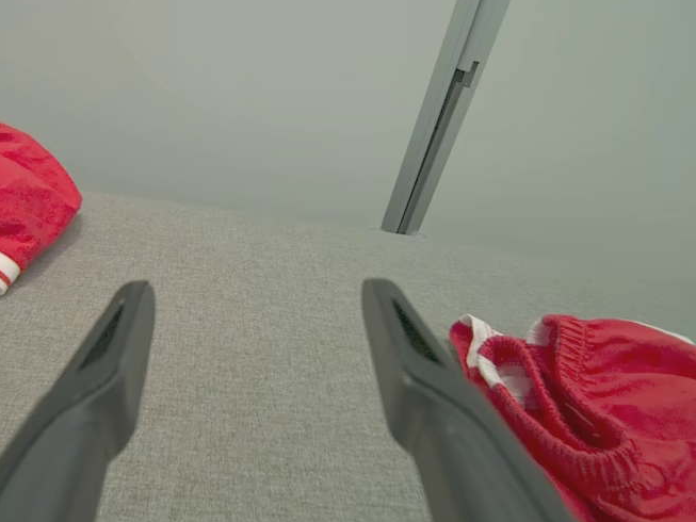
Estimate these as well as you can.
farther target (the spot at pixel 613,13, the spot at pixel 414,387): the spot at pixel 613,13
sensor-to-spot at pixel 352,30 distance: 65.4 cm
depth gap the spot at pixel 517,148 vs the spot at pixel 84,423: 72.3 cm
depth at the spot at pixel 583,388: 29.3 cm
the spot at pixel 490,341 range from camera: 30.2 cm
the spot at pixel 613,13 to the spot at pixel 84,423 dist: 82.2 cm
